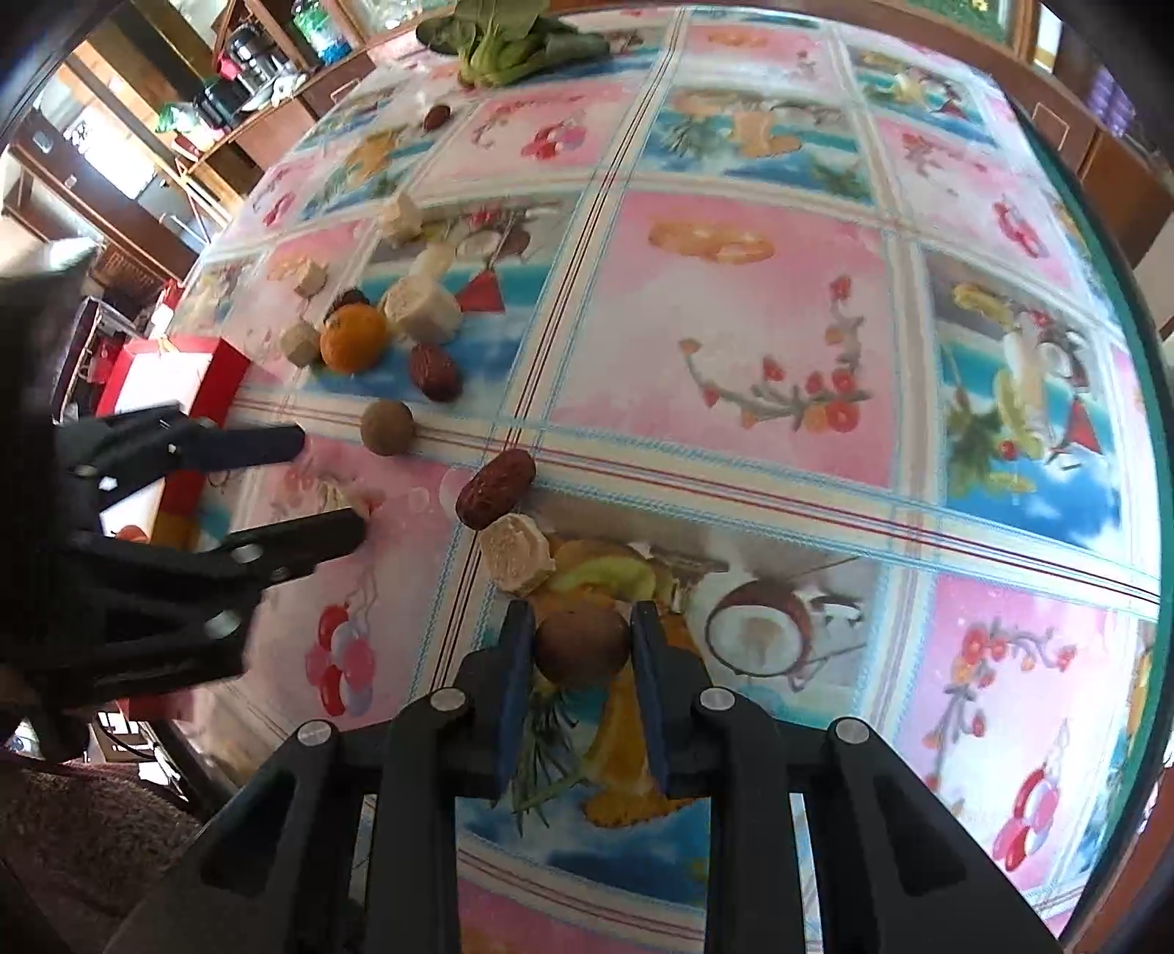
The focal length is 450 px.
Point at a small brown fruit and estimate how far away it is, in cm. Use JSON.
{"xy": [580, 644], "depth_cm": 11.2}
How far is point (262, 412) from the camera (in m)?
0.208
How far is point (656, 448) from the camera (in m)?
0.149
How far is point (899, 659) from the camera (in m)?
0.111
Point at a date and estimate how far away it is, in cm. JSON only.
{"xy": [495, 487], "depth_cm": 14.1}
